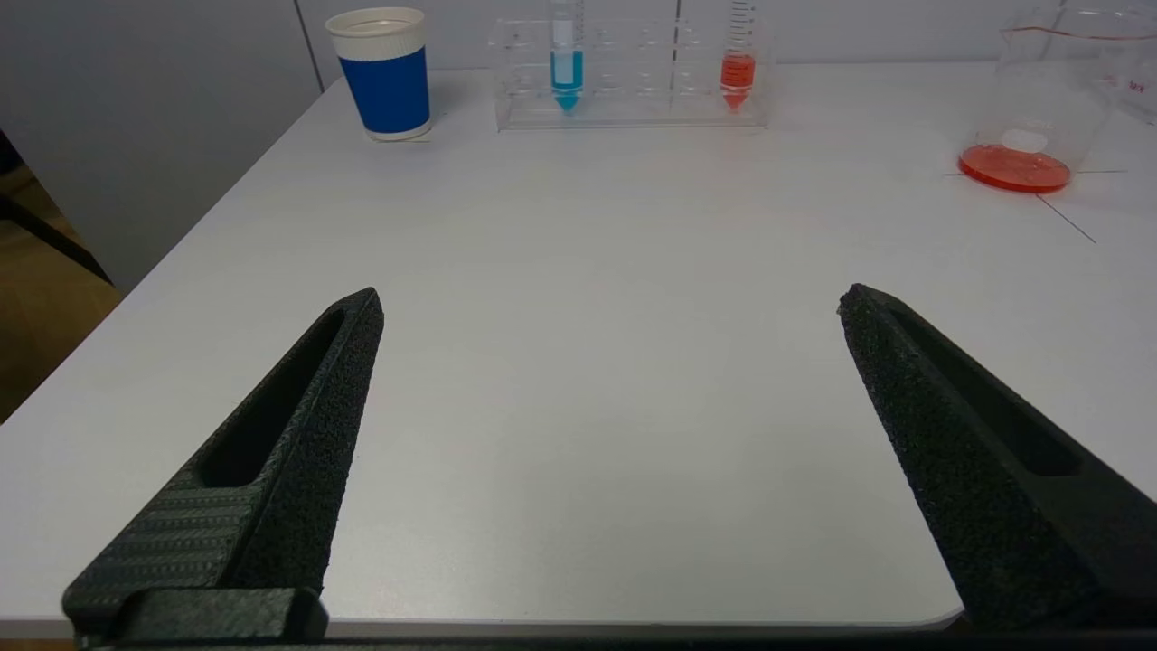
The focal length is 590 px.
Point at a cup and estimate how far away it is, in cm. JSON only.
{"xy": [380, 34], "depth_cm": 44.3}
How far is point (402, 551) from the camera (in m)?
0.229
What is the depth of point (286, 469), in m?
0.077
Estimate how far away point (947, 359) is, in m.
0.094
